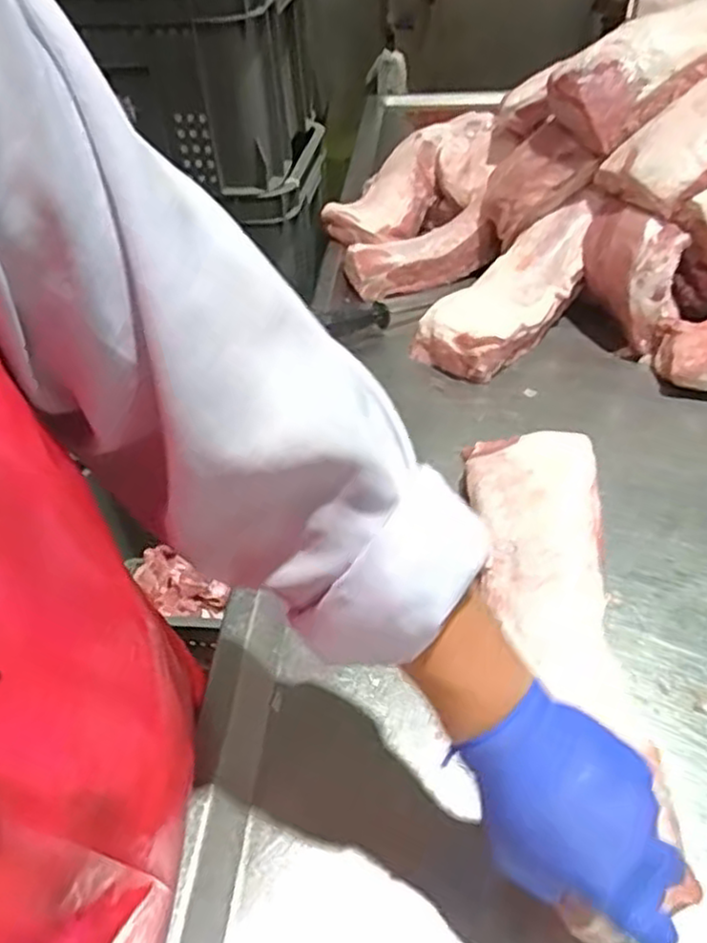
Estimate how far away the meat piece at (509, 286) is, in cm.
98.7
